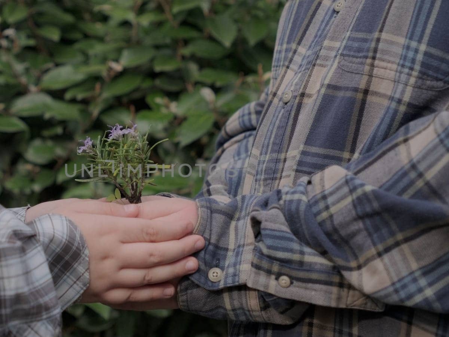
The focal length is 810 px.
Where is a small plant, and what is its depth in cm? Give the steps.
Location: (121, 161)
Endpoints: (87, 137), (152, 184)
Size in the image = sqrt((152 - 87)**2 + (184 - 137)**2) = 80 px
Actual size ~ 7.1 cm
Distance from the camera = focal length * actual size / size in the image = 810 * 7.1 / 80 = 71.9 cm
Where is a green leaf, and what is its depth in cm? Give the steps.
Location: (61, 78)
Endpoints: (39, 82), (85, 74)
Size in the image = sqrt((85 - 39)**2 + (82 - 74)**2) = 47 px
Actual size ~ 6.9 cm
Distance from the camera = focal length * actual size / size in the image = 810 * 6.9 / 47 = 118.9 cm
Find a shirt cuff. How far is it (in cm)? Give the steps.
Location: (64, 255)
Endpoints: (51, 215), (76, 300)
Size in the image = sqrt((76 - 51)**2 + (300 - 215)**2) = 89 px
Actual size ~ 7.3 cm
Distance from the camera = focal length * actual size / size in the image = 810 * 7.3 / 89 = 66.4 cm
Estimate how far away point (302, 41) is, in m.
0.78
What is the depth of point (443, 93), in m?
0.67
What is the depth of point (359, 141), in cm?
69.1
